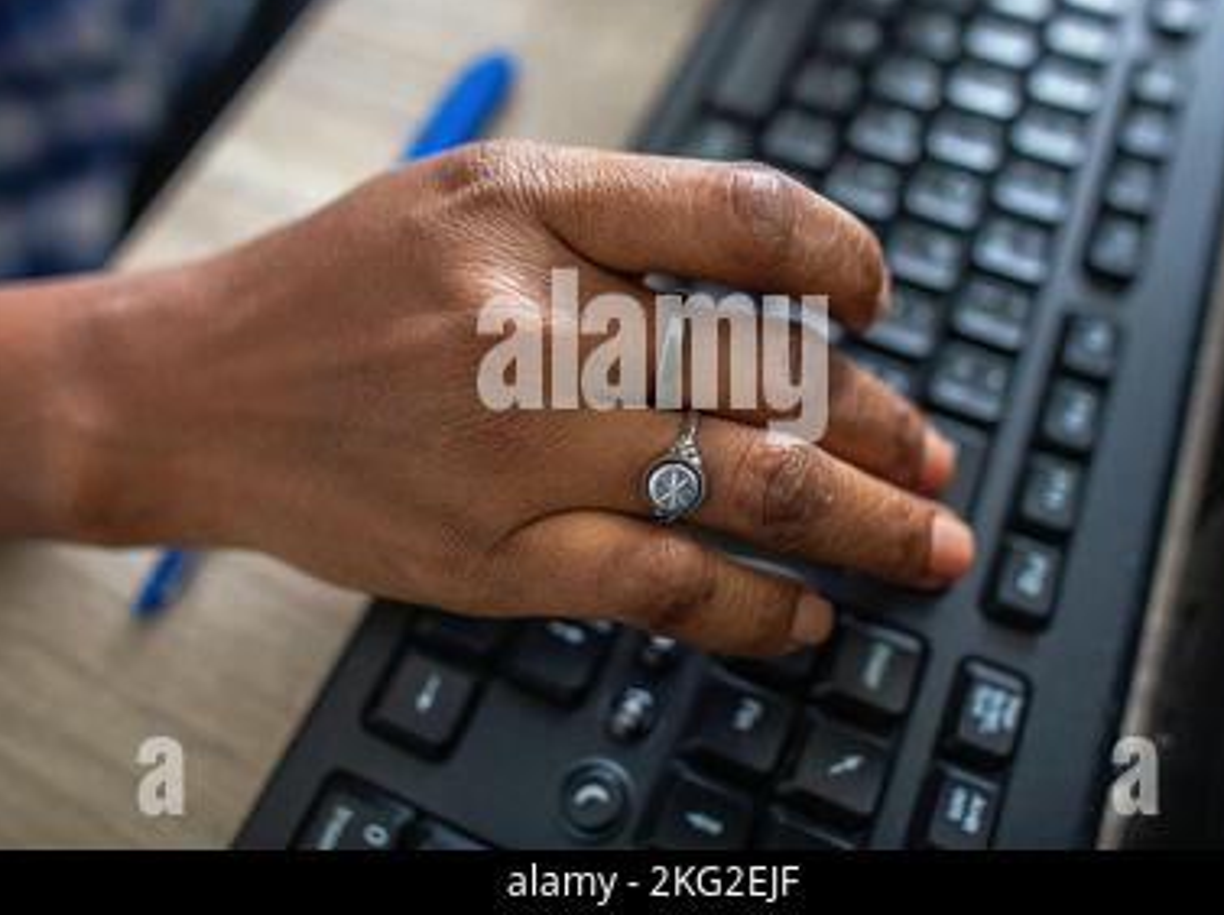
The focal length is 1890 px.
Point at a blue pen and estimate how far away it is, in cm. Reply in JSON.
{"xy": [426, 141], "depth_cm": 38.7}
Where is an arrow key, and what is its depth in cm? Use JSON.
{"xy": [839, 773], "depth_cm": 30.8}
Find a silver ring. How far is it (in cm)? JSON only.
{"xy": [676, 475], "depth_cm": 31.1}
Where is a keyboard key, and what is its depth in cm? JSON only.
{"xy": [355, 822], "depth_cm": 30.6}
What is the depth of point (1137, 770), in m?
0.320
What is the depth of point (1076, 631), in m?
0.323
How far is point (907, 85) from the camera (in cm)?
37.9
